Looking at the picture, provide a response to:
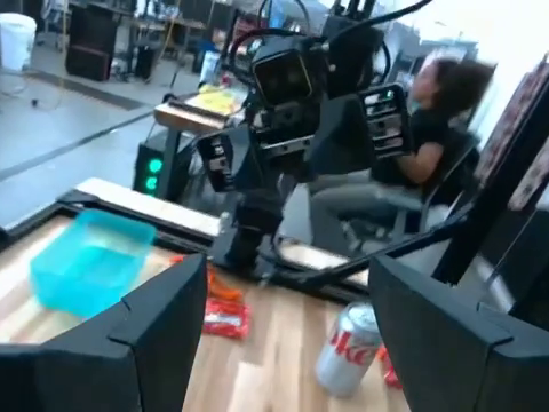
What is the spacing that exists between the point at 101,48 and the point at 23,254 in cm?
545.0

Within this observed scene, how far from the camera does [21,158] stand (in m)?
2.729

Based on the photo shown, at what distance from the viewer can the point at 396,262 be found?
0.100 m

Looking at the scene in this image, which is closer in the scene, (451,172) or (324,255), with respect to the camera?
(324,255)

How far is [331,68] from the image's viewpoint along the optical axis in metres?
0.357

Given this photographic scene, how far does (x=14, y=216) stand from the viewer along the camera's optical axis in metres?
2.087

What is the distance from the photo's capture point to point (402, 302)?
0.287 ft

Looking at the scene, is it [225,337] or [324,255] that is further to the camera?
[324,255]

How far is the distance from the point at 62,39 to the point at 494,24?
5532 mm

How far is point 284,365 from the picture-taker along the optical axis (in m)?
0.543

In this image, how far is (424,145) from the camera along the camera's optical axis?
1.931m

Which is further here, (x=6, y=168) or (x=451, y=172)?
(x=6, y=168)

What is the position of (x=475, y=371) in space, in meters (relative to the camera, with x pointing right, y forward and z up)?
(0.035, 0.065, -0.029)

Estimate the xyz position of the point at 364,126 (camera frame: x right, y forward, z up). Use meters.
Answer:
(0.069, 0.288, 0.061)

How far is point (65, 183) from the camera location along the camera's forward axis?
102.66 inches

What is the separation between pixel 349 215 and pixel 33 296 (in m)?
1.677

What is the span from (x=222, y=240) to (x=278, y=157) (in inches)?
17.53

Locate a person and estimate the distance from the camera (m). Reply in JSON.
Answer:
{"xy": [428, 115], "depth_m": 1.971}
